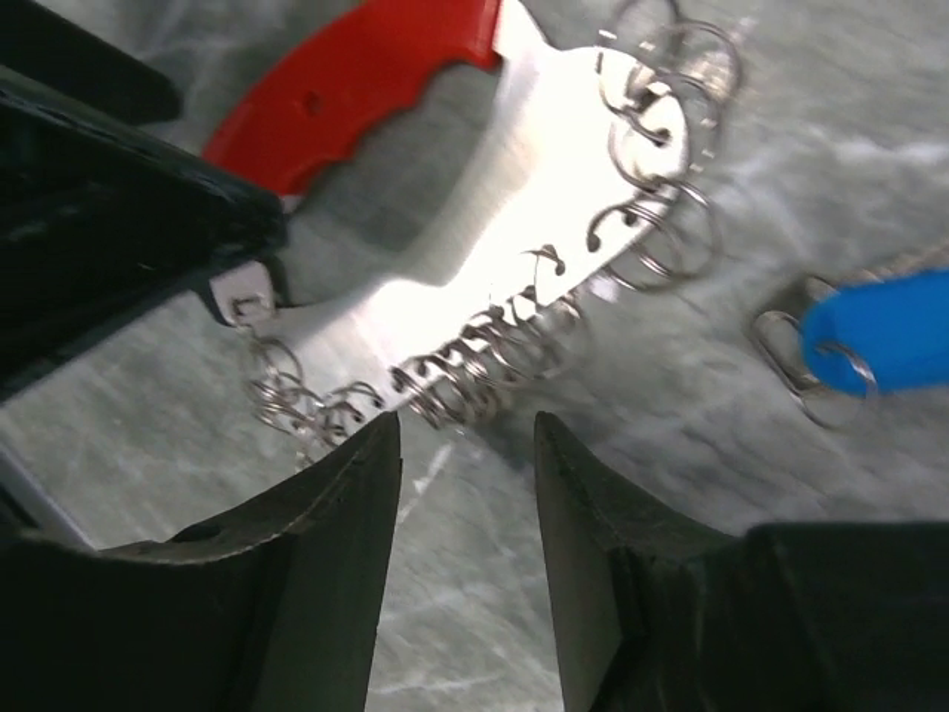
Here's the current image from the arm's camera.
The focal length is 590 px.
[request] In a mirror-image copy of this photo, is the red curved clip to the left or right of the tiny blue-headed key at [891, 322]?
[reply] right
[request] Which direction, right or left from the camera's perspective, does the red curved clip travel if someone pushes it directly toward the tiny blue-headed key at [891, 322]?
[reply] right
[request] If this image were a map with north pointing down, which of the tiny blue-headed key at [891, 322] or the red curved clip would lie further north?
[reply] the tiny blue-headed key
